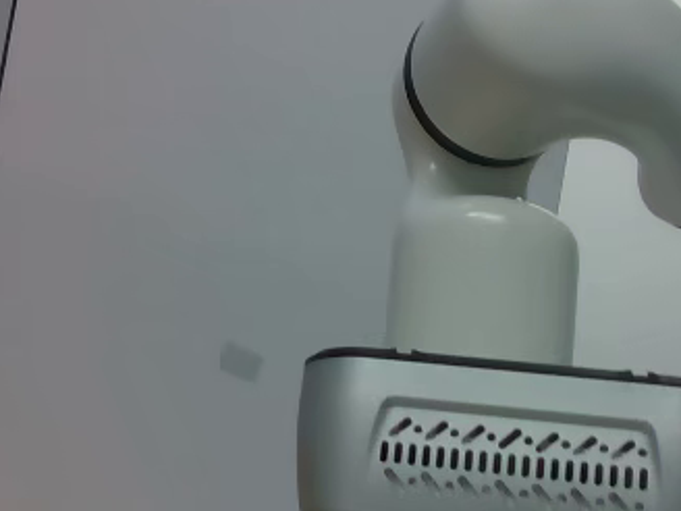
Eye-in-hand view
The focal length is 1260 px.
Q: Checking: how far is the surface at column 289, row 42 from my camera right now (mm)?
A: 896
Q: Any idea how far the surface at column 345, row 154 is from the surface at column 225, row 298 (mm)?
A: 130
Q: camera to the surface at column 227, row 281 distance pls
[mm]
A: 875
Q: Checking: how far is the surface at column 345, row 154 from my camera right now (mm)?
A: 886
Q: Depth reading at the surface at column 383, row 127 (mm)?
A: 889
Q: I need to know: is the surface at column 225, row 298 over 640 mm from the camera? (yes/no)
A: yes
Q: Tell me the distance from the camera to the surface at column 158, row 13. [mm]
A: 898
